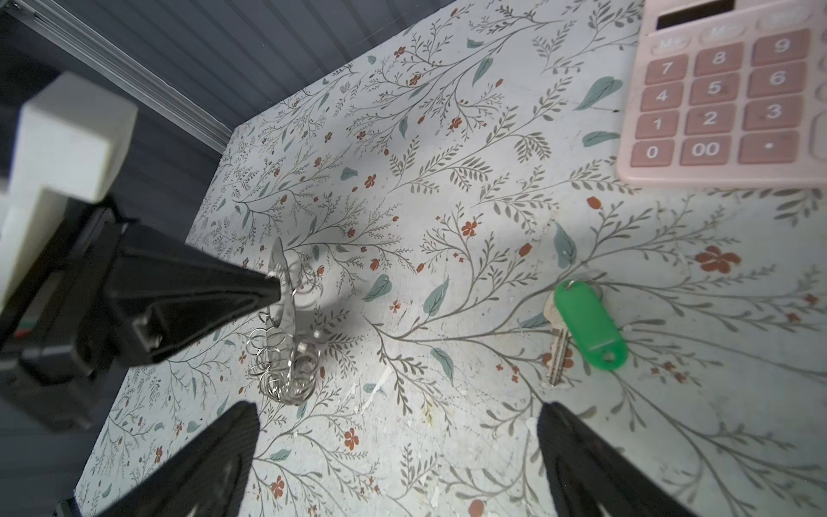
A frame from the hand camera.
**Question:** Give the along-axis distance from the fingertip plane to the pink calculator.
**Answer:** 10.0 centimetres

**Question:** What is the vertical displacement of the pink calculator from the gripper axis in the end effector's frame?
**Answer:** up by 7.6 centimetres

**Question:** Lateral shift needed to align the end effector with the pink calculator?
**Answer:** right by 17.3 centimetres

